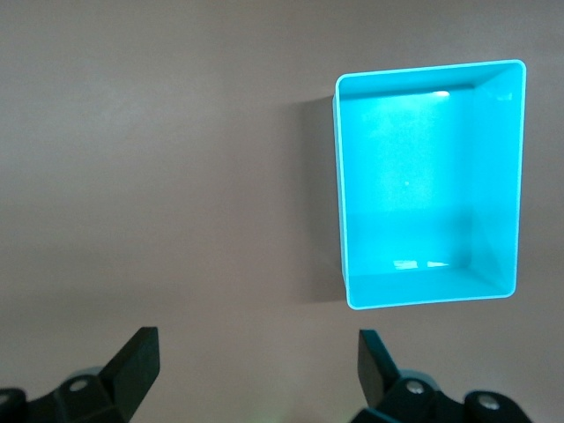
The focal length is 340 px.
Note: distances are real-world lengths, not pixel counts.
Between pixel (111,41) and pixel (384,22), what's the distance?
The distance of pixel (111,41) from pixel (384,22) is about 41.6 centimeters.
Range to pixel (118,84)?
Pixel (118,84) appears at a camera distance of 52.7 centimeters.
Pixel (52,336) is how far from the camera?
From where the picture was taken, pixel (52,336) is about 60.7 centimeters away.
between pixel (225,390) and pixel (384,22) which is further from camera
Of pixel (225,390) and pixel (384,22), the camera is farther from pixel (225,390).
